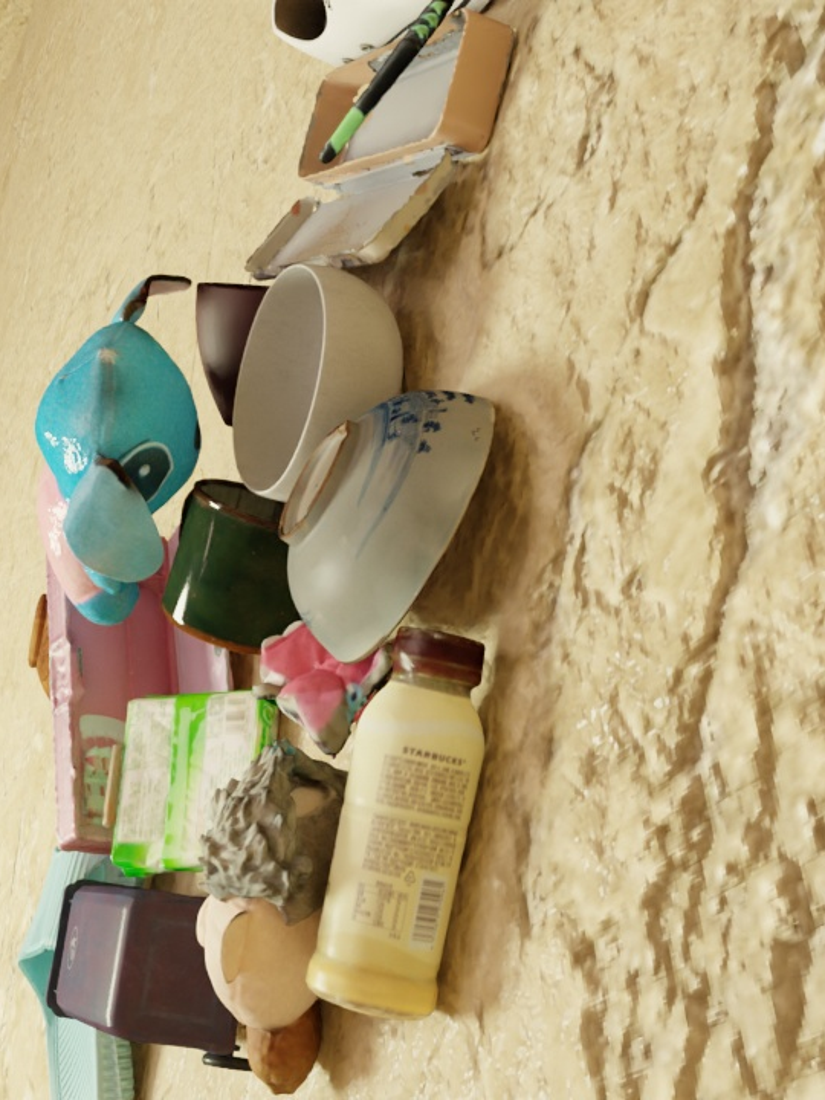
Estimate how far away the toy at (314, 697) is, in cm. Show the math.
Opposite edges: (262, 643), (364, 705)
Actual span ≈ 6.2 cm
Span in pixels = √((364 − 262)² + (705 − 643)²) = 119 px
Focal length ≈ 1400 px
Distance from the camera = focal length × actual span / span in pixels = 1400 × 6.2 / 119 = 72.9 cm
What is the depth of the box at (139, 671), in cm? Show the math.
Opposite edges: (51, 568), (65, 849)
Actual span ≈ 18.3 cm
Span in pixels = √((65 − 51)² + (849 − 568)²) = 281 px
Distance from the camera = focal length × actual span / span in pixels = 1400 × 18.3 / 281 = 91.2 cm
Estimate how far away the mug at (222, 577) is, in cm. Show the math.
Opposite edges: (231, 481), (231, 651)
Actual span ≈ 10.1 cm
Span in pixels = 651 − 481 = 170 px
Distance from the camera = focal length × actual span / span in pixels = 1400 × 10.1 / 170 = 83.2 cm
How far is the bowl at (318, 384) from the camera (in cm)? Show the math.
Opposite edges: (286, 268), (286, 499)
Actual span ≈ 12.9 cm
Span in pixels = 499 − 268 = 231 px
Distance from the camera = focal length × actual span / span in pixels = 1400 × 12.9 / 231 = 78.2 cm
